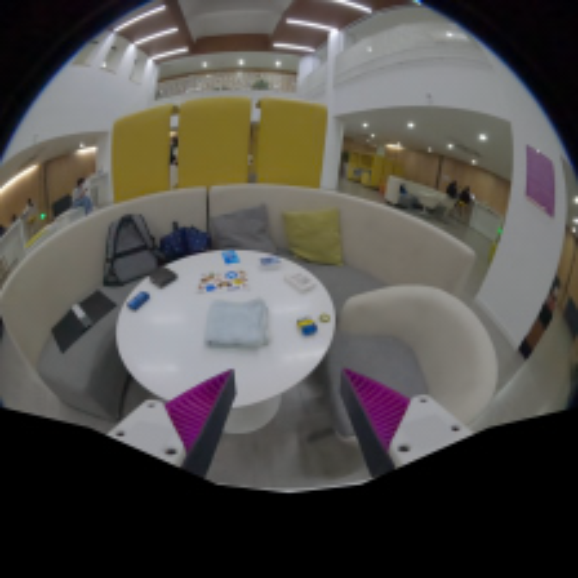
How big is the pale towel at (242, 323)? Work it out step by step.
Actual size ≈ 19.0 cm
Endpoints: (207, 323), (267, 323)
Size in the image = 267 - 207 = 60 px
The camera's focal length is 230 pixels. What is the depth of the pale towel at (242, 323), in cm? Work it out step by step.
Distance from the camera = focal length × actual size / size in the image = 230 × 19.0 / 60 = 72.8 cm
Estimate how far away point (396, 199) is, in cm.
609.2
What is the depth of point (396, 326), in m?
0.954
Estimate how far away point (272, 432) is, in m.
1.012
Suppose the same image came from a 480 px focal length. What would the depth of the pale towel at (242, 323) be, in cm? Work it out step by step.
Distance from the camera = focal length × actual size / size in the image = 480 × 19.0 / 60 = 152.0 cm
